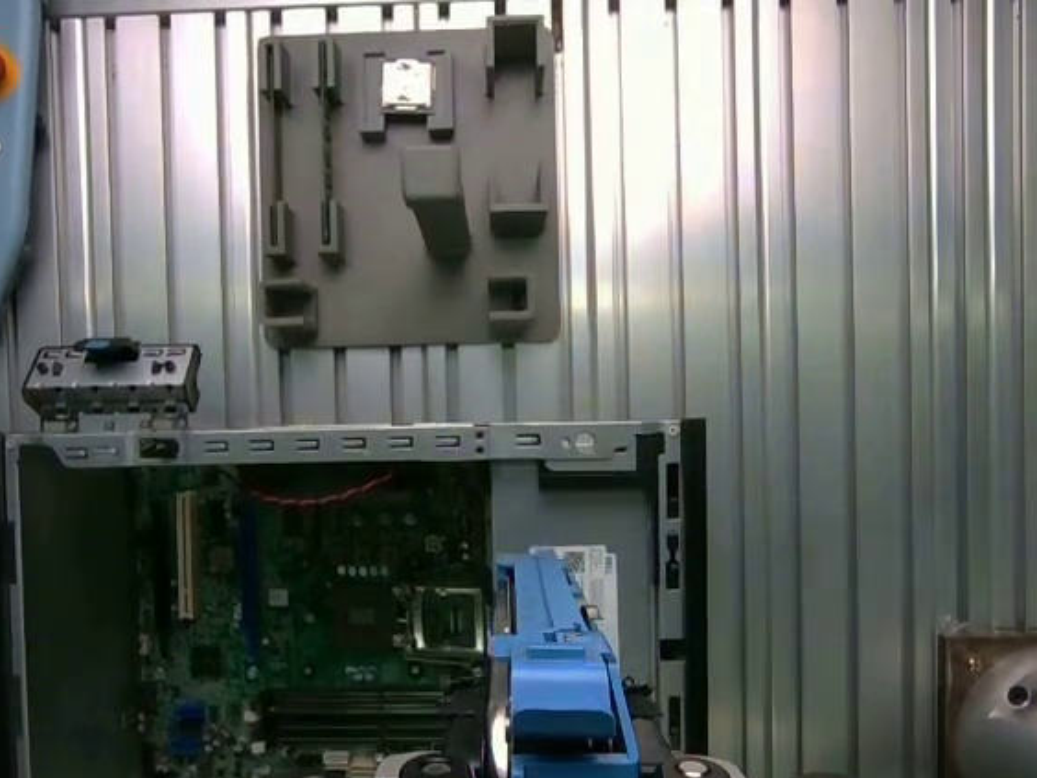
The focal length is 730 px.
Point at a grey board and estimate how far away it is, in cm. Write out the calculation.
Pixel: (394, 295)
Edges: (262, 186), (556, 178)
Span in the image = √((556 − 262)² + (186 − 178)²) = 294 px
Physical span ≈ 20.3 cm
Distance = focal length × physical span ÷ span in the image = 730 × 20.3 ÷ 294 = 50.4 cm
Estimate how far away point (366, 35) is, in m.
0.501
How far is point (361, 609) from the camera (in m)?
0.498
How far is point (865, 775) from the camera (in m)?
0.513
